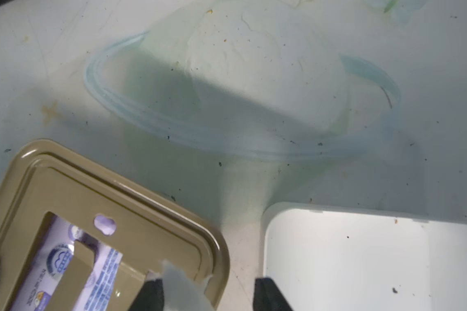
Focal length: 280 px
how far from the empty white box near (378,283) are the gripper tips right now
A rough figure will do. roughly 18 cm
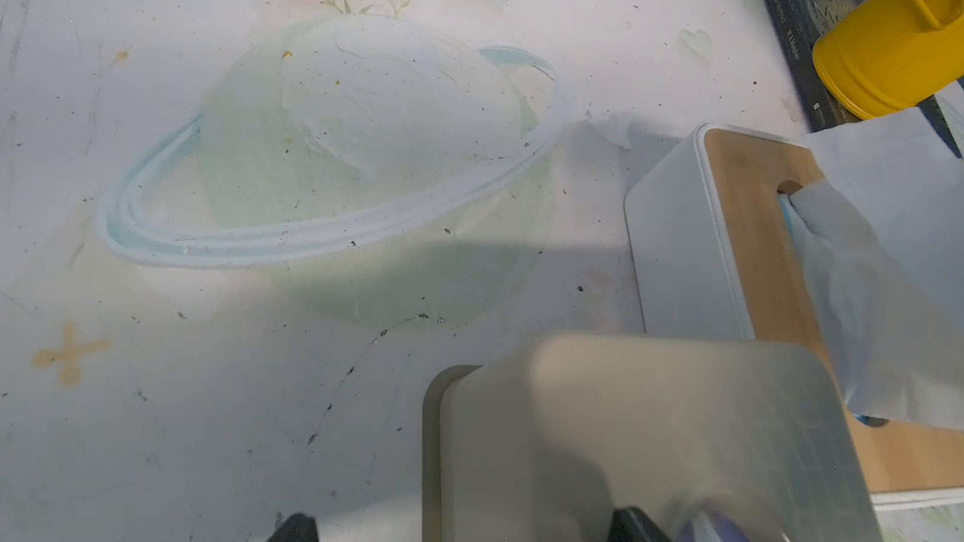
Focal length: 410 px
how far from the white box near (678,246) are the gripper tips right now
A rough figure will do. roughly 18 cm
